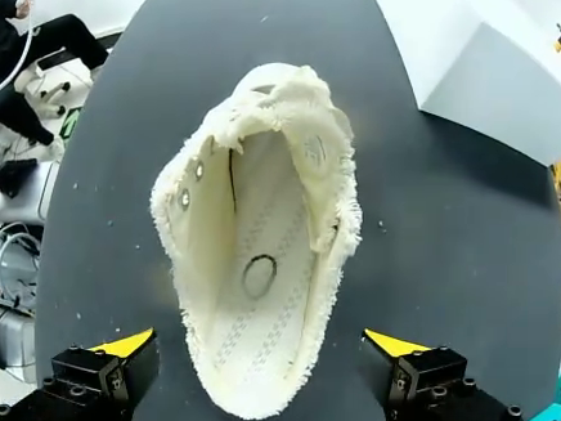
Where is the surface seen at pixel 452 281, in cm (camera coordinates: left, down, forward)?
(-15.9, 6.0, 20.8)

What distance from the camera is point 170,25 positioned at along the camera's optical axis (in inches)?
11.46

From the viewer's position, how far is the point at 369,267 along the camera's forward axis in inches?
8.12

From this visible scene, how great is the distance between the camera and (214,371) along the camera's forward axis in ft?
0.467

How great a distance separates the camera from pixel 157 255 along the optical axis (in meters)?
0.195

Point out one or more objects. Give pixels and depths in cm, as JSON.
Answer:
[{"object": "shoe", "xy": [260, 232], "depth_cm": 19.8}]

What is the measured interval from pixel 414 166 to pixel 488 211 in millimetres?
106

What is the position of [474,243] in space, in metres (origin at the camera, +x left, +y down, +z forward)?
(-0.196, 0.027, 0.221)

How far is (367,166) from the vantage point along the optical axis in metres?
0.234

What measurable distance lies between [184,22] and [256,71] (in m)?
0.164

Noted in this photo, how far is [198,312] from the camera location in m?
0.138

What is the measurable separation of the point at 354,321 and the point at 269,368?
0.246 ft

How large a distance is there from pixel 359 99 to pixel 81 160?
0.950ft

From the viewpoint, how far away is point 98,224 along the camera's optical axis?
0.199m

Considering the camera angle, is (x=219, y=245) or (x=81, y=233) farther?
(x=81, y=233)

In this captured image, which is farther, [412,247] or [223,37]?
[223,37]

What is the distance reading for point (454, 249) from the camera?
0.714 ft

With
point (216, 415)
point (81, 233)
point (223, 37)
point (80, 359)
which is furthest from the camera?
point (223, 37)
